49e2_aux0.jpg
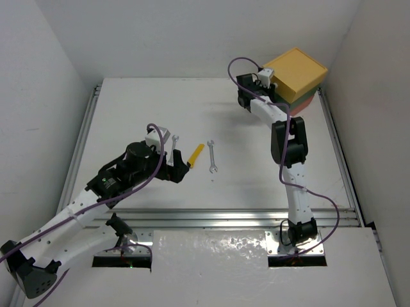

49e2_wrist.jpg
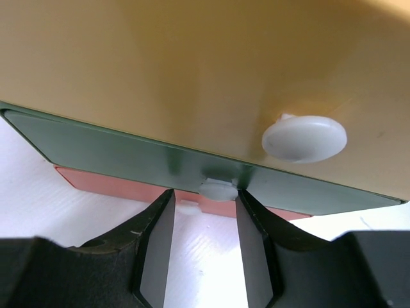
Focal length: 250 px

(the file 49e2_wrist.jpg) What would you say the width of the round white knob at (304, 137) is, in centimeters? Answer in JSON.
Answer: {"estimate_cm": 2.2}
